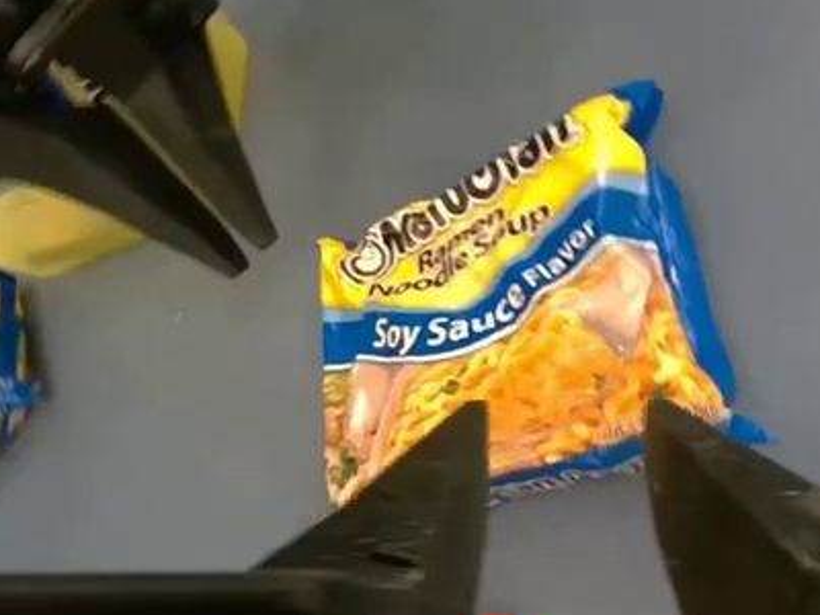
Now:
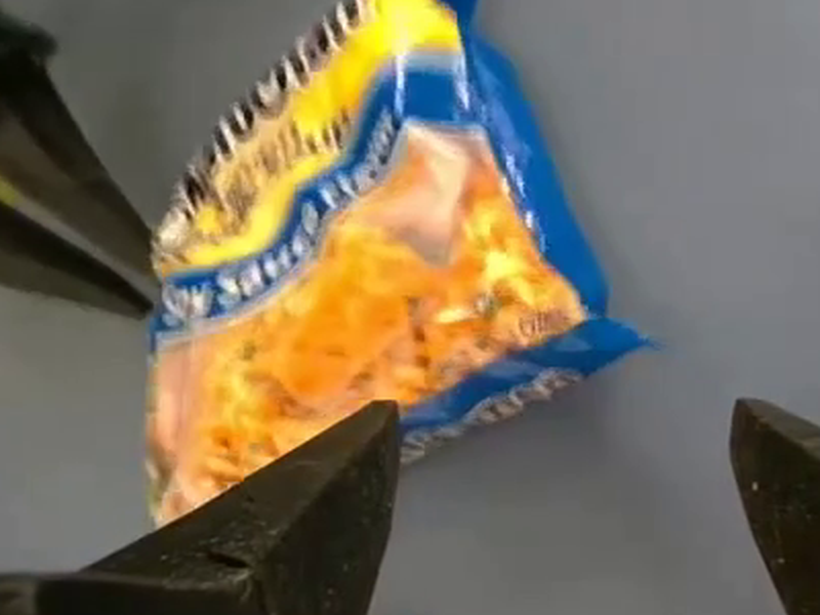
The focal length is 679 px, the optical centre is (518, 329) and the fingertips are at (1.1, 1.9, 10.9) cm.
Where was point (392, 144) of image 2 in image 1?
[589, 248]
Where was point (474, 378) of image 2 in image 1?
[629, 441]
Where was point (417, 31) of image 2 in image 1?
[614, 159]
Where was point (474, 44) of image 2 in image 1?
[654, 172]
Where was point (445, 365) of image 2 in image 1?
[616, 430]
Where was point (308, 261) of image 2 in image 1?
[509, 327]
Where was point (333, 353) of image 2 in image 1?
[526, 404]
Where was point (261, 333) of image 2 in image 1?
[464, 375]
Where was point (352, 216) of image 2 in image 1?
[550, 299]
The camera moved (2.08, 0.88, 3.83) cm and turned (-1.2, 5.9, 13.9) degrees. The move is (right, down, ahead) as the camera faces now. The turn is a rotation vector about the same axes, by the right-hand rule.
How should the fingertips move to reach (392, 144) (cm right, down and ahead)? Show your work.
In image 1: (589, 248)
Lens distortion: small
Without the rotation = (589, 248) rotated by (1.2, -5.9, -13.9) degrees = (496, 228)
Disparity in x = 496 - 392 = 104 px
Pixels from centre = 496 - 518 = -22 px
Depth = (focal length * move right - pixels from centre * move ahead) / disparity = (679 * 2.08 - (-22) * 3.83) / 104 = (1412.32 - (-84.26)) / 104 = 1496.58 / 104 = 14.4 cm
Right of the camera = (x - centre x) * depth / focal length = (392 - 518) * 14.4 / 679 = -2.7 cm
Down from the camera = (y - centre y) * depth / focal length = (144 - 329) * 14.4 / 679 = -3.9 cm
From the fingertips = (right, down, depth) - fingertips = (-2.7, -3.9, 14.4) - (1.1, 1.9, 10.9) = (-3.8, -5.8, 3.5) cm
Between the fingers? no
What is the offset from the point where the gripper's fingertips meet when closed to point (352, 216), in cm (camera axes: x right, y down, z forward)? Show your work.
In image 1: (550, 299)
Lens distortion: small
Without the rotation = (550, 299) rotated by (1.2, -5.9, -13.9) degrees = (471, 286)
Disparity in x = 471 - 352 = 119 px
Pixels from centre = 471 - 518 = -47 px
Depth = (focal length * move right - pixels from centre * move ahead) / disparity = (679 * 2.08 - (-47) * 3.83) / 119 = (1412.32 - (-180.01)) / 119 = 1592.33 / 119 = 13.4 cm
Right of the camera = (x - centre x) * depth / focal length = (352 - 518) * 13.4 / 679 = -3.3 cm
Down from the camera = (y - centre y) * depth / focal length = (216 - 329) * 13.4 / 679 = -2.2 cm
From the fingertips = (right, down, depth) - fingertips = (-3.3, -2.2, 13.4) - (1.1, 1.9, 10.9) = (-4.4, -4.1, 2.5) cm
Between the fingers? no
